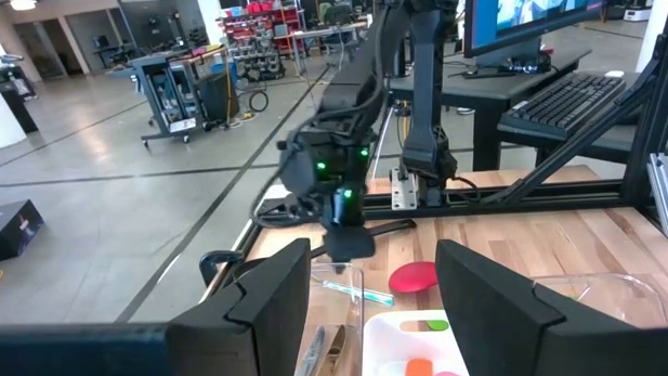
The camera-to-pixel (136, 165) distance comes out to 3.60 m.
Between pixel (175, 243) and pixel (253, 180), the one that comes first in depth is pixel (175, 243).
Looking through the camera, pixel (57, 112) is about 5.63 m away.
